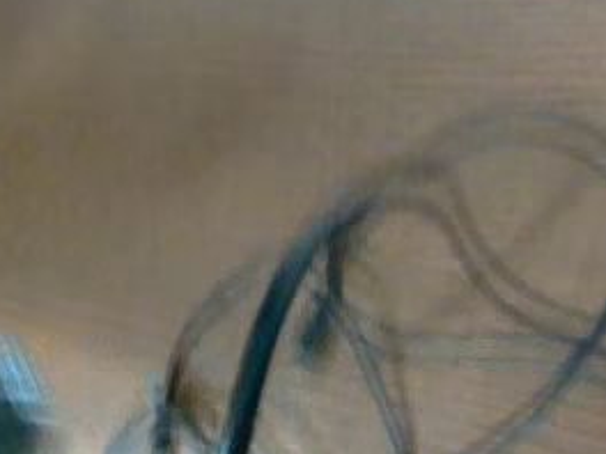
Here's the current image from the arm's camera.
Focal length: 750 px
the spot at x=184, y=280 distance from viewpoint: 42.2 centimeters.
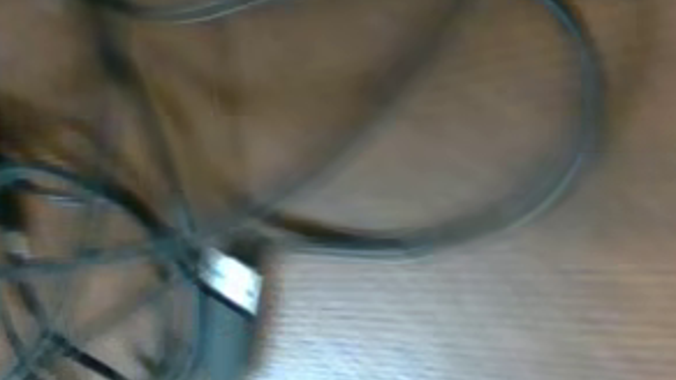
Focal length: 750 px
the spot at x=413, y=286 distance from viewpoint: 16.7 centimeters.
